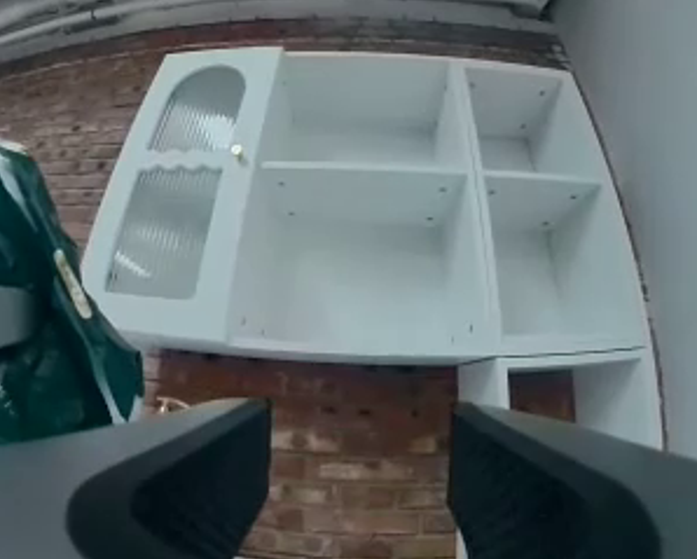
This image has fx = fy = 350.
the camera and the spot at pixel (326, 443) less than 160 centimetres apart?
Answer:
Yes.
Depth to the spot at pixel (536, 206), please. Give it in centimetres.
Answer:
Approximately 66.5 centimetres.
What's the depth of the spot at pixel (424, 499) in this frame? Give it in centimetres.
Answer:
Approximately 69.5 centimetres.
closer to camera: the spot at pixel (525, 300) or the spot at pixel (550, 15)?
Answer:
The spot at pixel (525, 300).
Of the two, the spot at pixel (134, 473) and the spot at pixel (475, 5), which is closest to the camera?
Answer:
The spot at pixel (134, 473).
